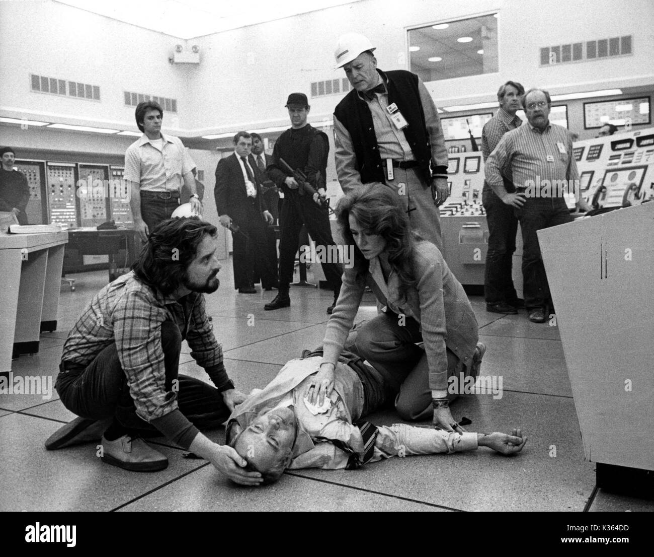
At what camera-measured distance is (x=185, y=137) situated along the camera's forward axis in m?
12.3

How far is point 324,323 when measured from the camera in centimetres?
439

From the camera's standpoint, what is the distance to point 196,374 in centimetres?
306

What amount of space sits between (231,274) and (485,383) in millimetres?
6147

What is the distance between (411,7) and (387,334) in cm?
862

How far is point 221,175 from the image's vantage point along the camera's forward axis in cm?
623

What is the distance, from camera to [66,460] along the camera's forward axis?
2004 millimetres

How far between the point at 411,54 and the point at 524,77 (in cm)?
182

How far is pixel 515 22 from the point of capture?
8.91m

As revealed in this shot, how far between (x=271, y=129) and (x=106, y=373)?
10050 millimetres

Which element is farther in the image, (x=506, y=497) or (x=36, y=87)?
(x=36, y=87)

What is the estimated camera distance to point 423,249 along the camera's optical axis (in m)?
2.16

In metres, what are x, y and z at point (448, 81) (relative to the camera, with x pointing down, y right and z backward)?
(-2.99, 1.85, -9.59)

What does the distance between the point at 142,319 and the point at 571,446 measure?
1.36m

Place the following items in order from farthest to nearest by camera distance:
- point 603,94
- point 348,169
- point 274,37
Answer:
point 274,37 → point 603,94 → point 348,169

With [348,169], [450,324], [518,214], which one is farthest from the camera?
[518,214]

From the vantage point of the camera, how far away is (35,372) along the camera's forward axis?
124 inches

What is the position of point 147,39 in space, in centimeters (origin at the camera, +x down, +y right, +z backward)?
(-425, -320, -1123)

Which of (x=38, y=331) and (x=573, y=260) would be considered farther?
(x=38, y=331)

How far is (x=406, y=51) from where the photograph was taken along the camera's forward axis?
9.77 meters

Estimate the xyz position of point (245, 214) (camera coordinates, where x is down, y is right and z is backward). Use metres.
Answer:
(-0.65, -0.82, -6.38)

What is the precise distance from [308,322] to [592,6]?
263 inches

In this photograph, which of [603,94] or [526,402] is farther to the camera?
[603,94]
